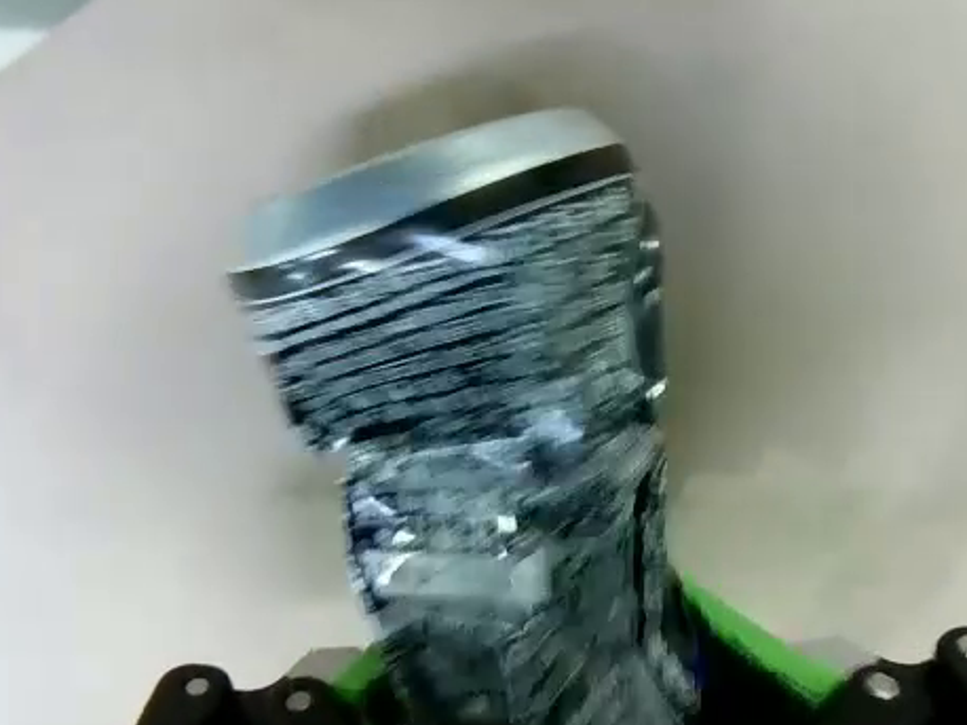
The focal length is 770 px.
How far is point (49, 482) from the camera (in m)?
0.148
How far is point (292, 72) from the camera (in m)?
0.115
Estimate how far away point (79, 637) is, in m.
0.167
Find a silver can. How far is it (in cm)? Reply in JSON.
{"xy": [488, 514], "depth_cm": 9.2}
